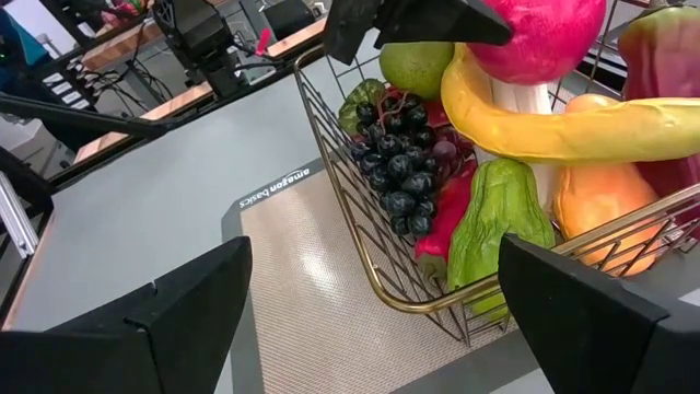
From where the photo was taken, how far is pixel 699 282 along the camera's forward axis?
21.4 centimetres

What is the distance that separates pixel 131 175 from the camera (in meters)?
0.571

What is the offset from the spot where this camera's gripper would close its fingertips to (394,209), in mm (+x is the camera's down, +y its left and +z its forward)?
(-9, -21, 136)

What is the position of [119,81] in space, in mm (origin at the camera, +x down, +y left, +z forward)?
(-484, 976, 1505)

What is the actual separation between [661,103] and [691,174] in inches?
2.00

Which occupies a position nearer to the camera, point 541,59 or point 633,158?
point 633,158

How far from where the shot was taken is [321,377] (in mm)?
256

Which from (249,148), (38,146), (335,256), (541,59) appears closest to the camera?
(541,59)

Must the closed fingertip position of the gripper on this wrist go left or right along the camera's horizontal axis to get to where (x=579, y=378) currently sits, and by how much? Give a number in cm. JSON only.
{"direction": "right", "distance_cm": 3.8}

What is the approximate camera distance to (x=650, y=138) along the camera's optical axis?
16.4 cm

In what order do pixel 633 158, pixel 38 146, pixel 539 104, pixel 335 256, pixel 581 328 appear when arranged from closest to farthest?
1. pixel 581 328
2. pixel 633 158
3. pixel 539 104
4. pixel 335 256
5. pixel 38 146

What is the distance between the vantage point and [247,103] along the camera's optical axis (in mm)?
594

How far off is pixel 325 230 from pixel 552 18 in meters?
0.246

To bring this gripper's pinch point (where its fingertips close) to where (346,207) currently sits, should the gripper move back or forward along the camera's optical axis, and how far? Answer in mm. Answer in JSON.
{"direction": "forward", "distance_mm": 82}

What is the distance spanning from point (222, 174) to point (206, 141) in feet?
0.356

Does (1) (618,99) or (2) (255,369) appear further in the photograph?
(1) (618,99)

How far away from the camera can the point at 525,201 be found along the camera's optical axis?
216 millimetres

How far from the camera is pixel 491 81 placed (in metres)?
0.253

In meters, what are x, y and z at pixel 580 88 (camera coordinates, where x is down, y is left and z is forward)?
(-0.108, -0.234, 0.356)

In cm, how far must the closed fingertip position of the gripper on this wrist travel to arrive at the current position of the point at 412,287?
17.9

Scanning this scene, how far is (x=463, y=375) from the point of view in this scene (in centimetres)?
22.5

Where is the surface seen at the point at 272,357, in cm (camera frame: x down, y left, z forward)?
(12.8, 5.9, 28.0)

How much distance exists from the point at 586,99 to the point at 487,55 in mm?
75

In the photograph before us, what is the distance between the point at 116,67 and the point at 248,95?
120.3cm

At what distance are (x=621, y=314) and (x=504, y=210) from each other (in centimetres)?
15.9

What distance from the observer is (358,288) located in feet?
0.968

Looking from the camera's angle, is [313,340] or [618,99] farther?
[618,99]
